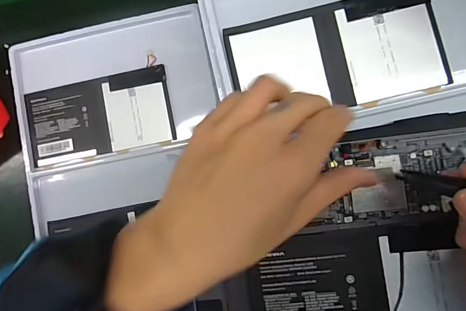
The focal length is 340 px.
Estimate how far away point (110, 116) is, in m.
0.409
